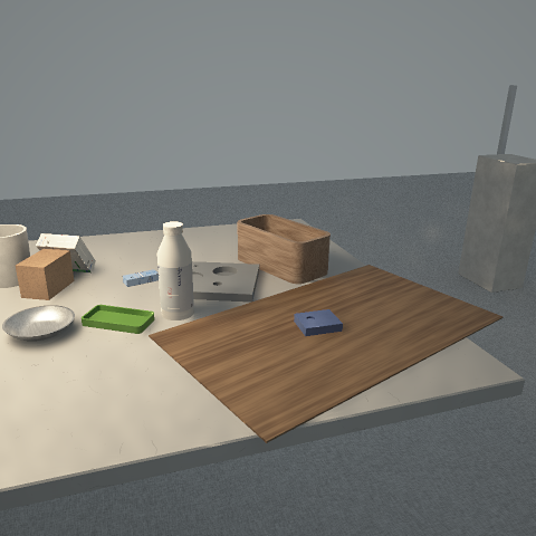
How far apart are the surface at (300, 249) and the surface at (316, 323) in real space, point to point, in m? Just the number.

0.195

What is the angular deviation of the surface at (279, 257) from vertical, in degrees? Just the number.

0

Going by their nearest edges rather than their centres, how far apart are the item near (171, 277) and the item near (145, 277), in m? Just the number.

0.116

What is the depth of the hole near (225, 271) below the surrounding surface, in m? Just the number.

0.012

